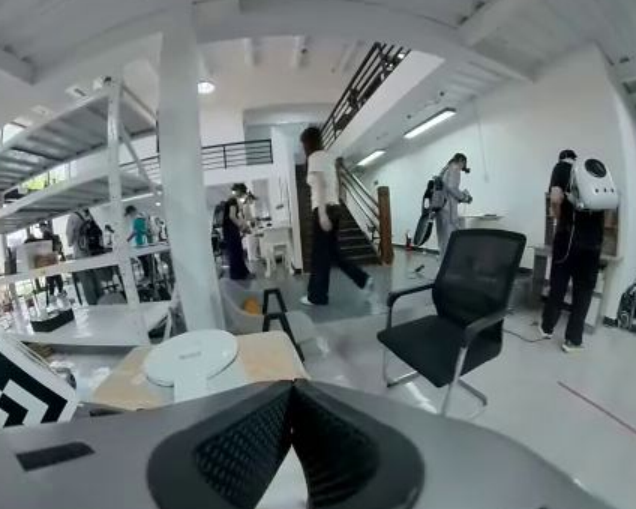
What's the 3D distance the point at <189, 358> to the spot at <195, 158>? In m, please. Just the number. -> 1.48
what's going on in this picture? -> several people, some wearing backpack-like gear, are standing or walking around a bright white indoor space with shelves, chairs and a staircase, seen from behind a dark gripper.
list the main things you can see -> people, black office chair, metal shelves, staircase, white pillar, backpacks, round white object, gripper
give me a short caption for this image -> a wide-angle gripper view of people in a bright white workspace.
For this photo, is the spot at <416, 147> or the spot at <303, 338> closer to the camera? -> spot at <303, 338>
